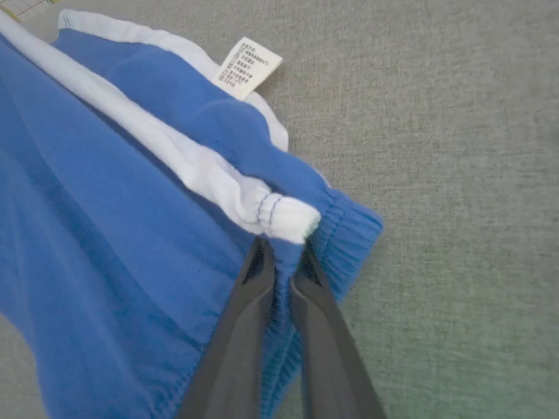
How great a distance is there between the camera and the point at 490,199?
0.312 feet

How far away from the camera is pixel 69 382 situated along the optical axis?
0.120 meters

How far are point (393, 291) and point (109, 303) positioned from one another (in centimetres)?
11.3

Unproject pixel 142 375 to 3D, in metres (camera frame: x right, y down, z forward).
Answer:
(-0.052, 0.064, 0.113)

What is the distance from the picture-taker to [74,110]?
14.3 cm

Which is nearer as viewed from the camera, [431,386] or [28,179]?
[431,386]

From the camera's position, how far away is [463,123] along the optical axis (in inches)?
4.11

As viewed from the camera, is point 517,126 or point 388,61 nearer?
point 517,126

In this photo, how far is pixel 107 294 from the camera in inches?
4.98

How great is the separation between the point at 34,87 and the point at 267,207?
0.502 feet

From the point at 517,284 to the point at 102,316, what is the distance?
149 millimetres

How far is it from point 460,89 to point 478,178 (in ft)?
0.112

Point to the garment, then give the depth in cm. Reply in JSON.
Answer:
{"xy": [62, 207], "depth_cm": 14.4}

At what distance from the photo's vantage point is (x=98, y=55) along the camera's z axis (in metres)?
0.184

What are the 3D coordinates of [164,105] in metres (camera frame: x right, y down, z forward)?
(-0.054, -0.049, 0.141)

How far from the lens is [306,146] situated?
124 mm

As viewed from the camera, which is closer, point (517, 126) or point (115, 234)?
point (517, 126)

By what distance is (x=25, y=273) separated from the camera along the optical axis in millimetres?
143

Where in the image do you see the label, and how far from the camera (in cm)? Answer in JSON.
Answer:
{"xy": [246, 66], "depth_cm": 13.6}
